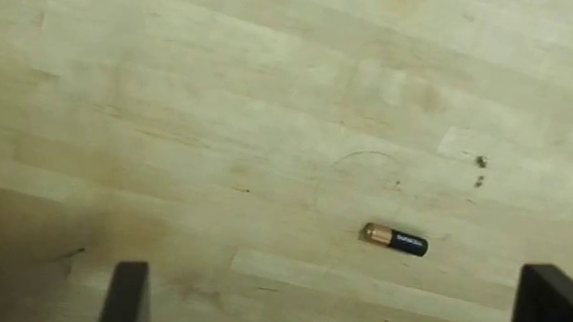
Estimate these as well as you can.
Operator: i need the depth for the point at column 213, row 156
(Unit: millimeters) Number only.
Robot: 473
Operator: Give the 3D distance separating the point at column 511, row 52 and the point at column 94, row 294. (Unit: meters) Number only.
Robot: 0.345
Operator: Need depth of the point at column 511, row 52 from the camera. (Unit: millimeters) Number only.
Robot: 473
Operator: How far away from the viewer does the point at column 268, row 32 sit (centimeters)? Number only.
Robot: 43.6
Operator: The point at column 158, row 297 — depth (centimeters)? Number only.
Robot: 52.6
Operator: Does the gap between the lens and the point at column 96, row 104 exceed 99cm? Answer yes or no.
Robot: No.
